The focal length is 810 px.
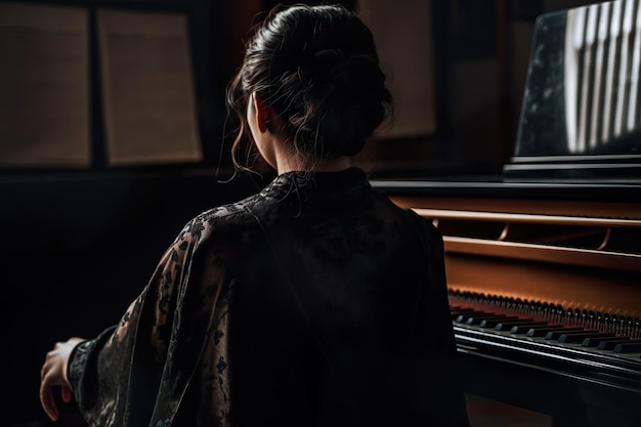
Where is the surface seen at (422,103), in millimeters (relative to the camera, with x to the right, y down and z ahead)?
(365, -393, 2912)

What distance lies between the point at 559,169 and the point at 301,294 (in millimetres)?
831

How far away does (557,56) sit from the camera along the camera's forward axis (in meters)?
1.99

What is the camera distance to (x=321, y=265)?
1.31 metres

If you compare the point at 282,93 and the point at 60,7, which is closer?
the point at 282,93

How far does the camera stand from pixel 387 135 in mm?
2934

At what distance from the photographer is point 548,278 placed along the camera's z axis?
1772 millimetres

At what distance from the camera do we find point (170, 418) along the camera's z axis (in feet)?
4.40

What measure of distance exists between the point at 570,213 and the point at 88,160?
167 cm

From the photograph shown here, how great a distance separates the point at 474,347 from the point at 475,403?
93 cm

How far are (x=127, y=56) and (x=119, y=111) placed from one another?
19 centimetres

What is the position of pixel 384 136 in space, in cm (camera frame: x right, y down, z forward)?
(23, -28, 292)

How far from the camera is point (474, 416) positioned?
249cm

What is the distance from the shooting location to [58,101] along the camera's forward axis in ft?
8.71

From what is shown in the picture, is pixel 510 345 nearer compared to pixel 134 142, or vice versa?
pixel 510 345

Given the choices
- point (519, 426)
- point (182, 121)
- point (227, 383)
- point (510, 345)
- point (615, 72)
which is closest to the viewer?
point (227, 383)

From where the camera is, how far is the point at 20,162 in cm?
259

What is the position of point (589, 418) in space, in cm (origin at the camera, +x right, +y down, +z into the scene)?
(49, 38, 149)

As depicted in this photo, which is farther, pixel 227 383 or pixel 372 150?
pixel 372 150

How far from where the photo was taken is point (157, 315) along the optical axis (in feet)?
4.53

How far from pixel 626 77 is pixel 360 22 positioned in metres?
0.81

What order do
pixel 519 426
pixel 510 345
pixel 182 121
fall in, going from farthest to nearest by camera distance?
1. pixel 182 121
2. pixel 519 426
3. pixel 510 345

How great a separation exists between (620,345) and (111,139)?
6.11 ft
